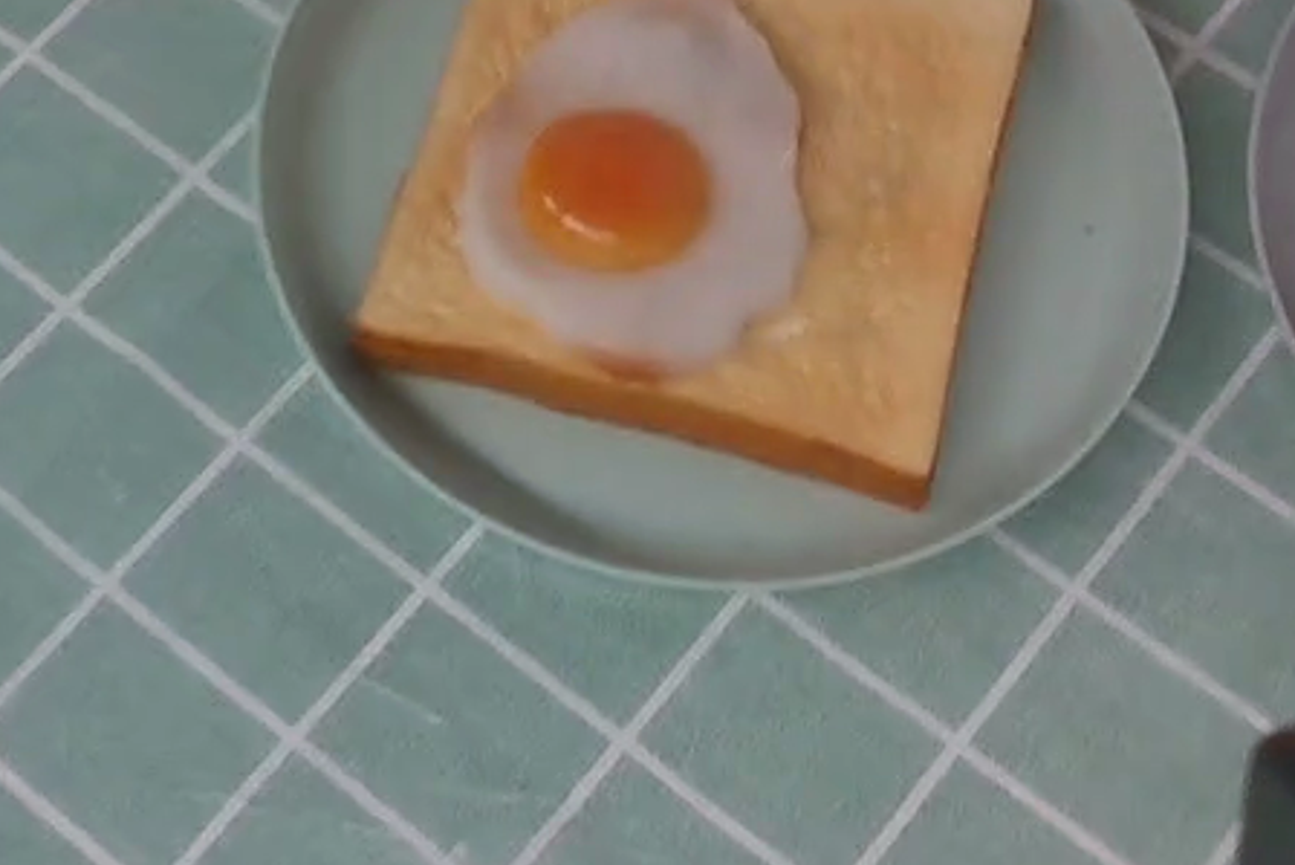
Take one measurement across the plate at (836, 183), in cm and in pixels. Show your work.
Real size ≈ 18.8 cm
Edge pixels: (258, 183), (1186, 183)
Size in the image = 1186 - 258 = 928 px
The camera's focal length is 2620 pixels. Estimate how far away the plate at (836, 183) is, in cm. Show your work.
Depth = focal length * real size / size in the image = 2620 * 18.8 / 928 = 53.1 cm
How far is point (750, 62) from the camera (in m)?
0.514
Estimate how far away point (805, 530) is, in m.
0.509
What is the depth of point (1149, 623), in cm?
50.5
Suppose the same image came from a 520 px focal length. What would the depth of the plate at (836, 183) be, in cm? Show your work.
Depth = focal length * real size / size in the image = 520 * 18.8 / 928 = 10.5 cm
